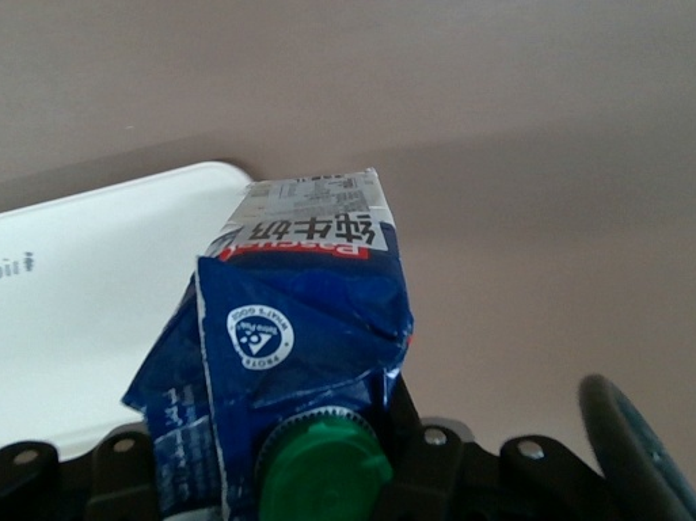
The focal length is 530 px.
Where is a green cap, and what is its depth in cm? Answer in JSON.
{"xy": [323, 470], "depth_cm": 10.3}
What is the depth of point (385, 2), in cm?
37.8
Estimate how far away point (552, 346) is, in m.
0.448
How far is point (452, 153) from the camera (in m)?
0.406
